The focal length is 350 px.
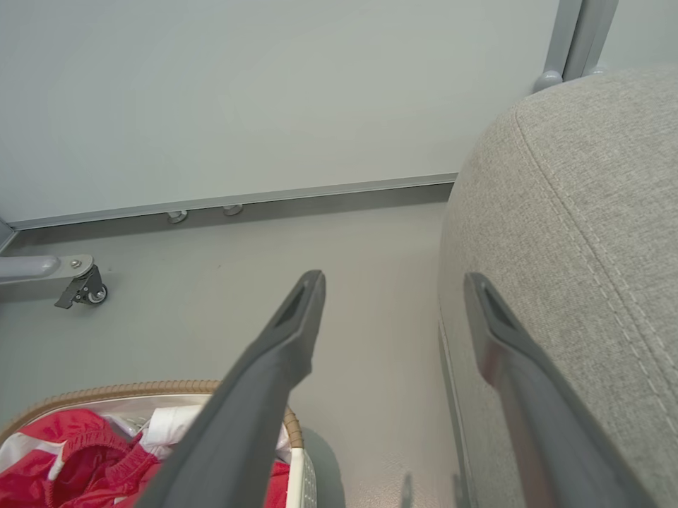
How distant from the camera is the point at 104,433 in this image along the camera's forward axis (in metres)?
0.33

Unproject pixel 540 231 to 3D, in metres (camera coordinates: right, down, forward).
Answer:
(0.105, -0.012, 0.170)

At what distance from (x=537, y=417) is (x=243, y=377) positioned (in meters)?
0.06

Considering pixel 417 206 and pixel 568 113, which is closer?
pixel 568 113

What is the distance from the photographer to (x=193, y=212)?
757 mm

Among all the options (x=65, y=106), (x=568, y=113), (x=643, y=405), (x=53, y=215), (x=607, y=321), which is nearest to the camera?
(x=643, y=405)

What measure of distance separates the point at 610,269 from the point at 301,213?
600 mm

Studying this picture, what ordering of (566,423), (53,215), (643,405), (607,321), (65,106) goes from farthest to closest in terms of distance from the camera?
(53,215), (65,106), (607,321), (643,405), (566,423)

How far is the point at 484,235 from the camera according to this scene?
21.4 centimetres

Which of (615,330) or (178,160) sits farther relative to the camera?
(178,160)

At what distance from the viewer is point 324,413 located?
43.7 cm

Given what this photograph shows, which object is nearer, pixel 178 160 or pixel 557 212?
pixel 557 212

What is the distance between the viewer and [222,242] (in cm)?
68.1

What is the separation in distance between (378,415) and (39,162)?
2.143 feet

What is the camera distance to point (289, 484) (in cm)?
25.1

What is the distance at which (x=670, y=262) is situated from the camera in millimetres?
119

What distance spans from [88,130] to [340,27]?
40.6 centimetres

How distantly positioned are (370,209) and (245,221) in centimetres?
24.8

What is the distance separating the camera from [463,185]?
26.9 cm

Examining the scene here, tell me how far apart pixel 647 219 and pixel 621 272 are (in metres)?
0.03

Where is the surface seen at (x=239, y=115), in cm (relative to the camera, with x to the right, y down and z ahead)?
(-14.5, -20.4, 52.6)

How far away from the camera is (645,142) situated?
15.6 cm

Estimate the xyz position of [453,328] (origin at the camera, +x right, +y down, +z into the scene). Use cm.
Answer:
(9.8, 6.4, 28.8)
